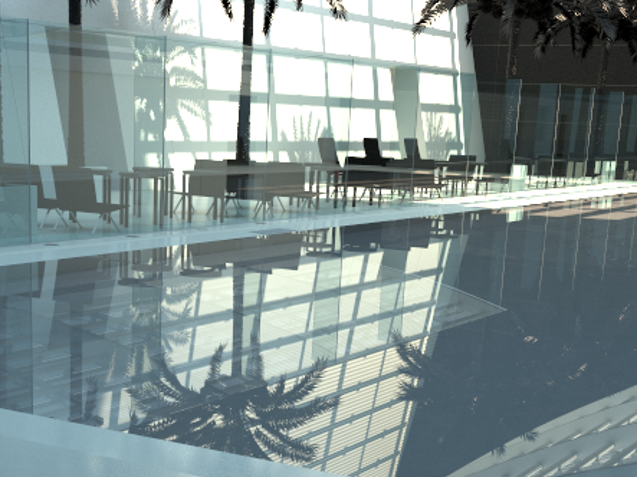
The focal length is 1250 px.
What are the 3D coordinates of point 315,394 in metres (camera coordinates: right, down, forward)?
(-0.01, 0.98, 7.91)

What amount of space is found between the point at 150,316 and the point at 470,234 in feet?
33.7

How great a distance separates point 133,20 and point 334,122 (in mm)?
7730

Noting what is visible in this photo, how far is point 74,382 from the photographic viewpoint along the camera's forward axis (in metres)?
7.91

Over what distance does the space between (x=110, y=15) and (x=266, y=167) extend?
28.4 ft

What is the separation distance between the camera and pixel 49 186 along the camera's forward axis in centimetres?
1596

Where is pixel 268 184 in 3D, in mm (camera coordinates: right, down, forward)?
(-821, -839, 20701)

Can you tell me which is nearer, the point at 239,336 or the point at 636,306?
the point at 239,336

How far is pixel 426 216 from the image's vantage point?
23.9 m

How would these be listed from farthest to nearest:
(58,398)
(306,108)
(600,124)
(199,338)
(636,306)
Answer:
(600,124), (306,108), (636,306), (199,338), (58,398)

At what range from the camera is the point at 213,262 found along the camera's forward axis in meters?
15.0

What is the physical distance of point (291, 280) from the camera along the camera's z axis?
1356cm

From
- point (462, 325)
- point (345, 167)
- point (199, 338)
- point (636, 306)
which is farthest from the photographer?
point (345, 167)

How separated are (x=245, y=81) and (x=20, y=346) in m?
11.3

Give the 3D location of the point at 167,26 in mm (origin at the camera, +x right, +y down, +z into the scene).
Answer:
(-3431, -4681, 29481)

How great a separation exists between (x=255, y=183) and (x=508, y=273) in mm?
6304

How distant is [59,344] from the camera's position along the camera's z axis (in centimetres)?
924

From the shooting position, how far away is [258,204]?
20470mm

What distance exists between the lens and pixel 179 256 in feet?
50.7

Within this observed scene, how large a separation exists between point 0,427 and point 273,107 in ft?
47.3

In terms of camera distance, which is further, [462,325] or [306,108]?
[306,108]

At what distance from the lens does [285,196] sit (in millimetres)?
21232
